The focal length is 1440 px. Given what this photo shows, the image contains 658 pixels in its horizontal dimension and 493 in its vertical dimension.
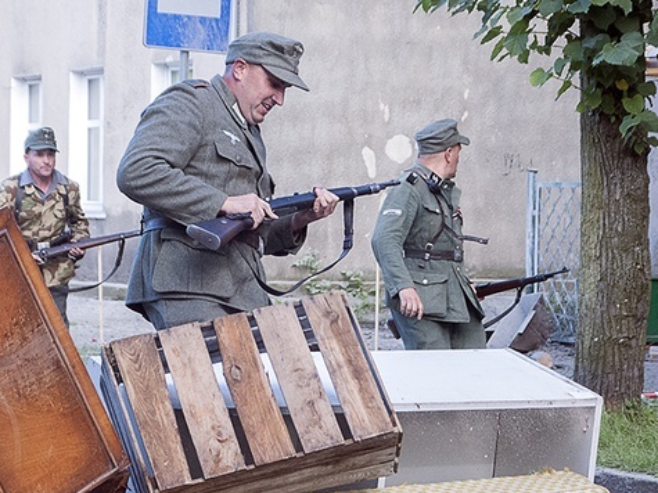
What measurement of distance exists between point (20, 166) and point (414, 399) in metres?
16.9

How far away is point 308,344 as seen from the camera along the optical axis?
4.07 meters

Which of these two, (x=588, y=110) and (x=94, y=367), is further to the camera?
(x=588, y=110)

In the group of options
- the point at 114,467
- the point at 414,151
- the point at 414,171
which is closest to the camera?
the point at 114,467

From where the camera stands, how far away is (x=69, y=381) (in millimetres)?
3713

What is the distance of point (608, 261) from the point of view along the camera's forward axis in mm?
7971

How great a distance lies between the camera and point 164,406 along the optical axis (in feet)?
12.8

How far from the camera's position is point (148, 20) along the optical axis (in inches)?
300

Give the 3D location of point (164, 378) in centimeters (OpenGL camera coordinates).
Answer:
(-45, -36, -393)

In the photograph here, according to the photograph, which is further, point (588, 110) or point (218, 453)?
point (588, 110)

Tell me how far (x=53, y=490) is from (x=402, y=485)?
1075mm

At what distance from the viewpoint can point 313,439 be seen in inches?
151

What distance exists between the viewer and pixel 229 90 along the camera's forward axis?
505 centimetres

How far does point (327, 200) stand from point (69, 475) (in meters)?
1.67

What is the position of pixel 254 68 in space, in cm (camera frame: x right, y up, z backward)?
(-26, 62, -499)

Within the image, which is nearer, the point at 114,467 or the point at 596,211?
the point at 114,467

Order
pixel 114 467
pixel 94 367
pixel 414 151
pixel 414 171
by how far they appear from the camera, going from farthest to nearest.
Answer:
pixel 414 151 → pixel 414 171 → pixel 94 367 → pixel 114 467

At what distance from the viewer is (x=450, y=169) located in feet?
25.5

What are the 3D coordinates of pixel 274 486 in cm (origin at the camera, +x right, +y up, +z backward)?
(-15, -65, -391)

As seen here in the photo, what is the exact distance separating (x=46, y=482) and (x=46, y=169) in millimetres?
7153

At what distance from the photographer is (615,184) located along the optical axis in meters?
7.89

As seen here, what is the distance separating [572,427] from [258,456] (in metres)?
1.16

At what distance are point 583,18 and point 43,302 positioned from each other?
4.58m
